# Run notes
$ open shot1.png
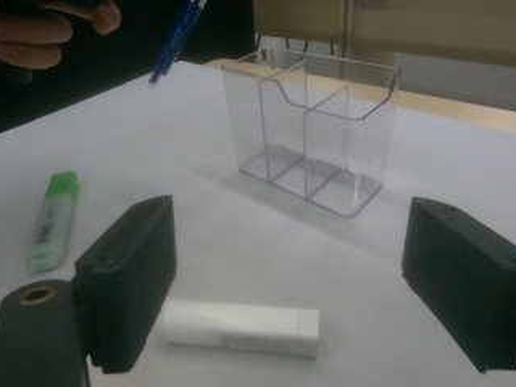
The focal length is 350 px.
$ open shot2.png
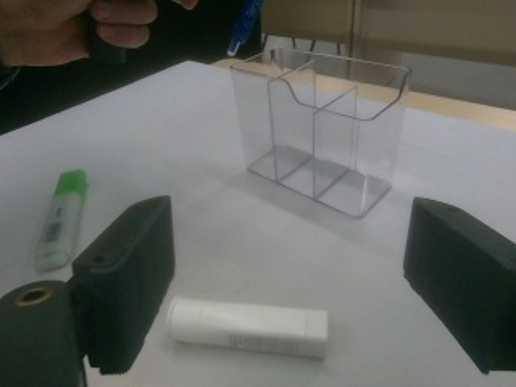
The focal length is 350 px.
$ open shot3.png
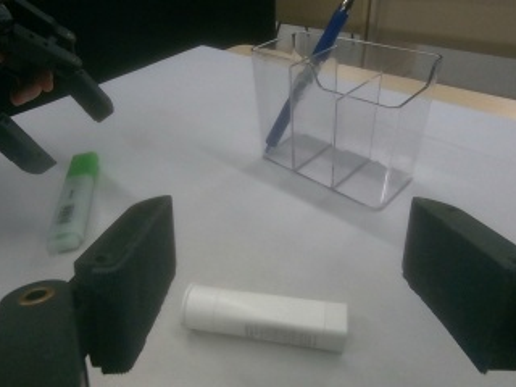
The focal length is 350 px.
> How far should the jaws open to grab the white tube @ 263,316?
Around 23 mm.
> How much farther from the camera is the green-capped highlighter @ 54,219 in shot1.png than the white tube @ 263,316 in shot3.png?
102 mm.
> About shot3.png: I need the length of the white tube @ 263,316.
Around 87 mm.
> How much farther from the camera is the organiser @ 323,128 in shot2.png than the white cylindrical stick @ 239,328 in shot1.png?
58 mm.
